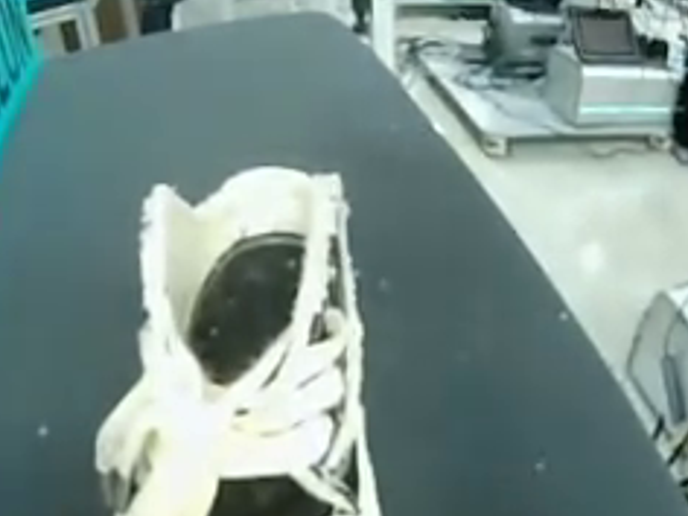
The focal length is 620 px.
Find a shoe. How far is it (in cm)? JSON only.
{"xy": [240, 456], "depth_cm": 18.6}
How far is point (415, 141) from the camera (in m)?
0.447
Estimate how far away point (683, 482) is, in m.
0.868
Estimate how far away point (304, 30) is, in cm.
66.2
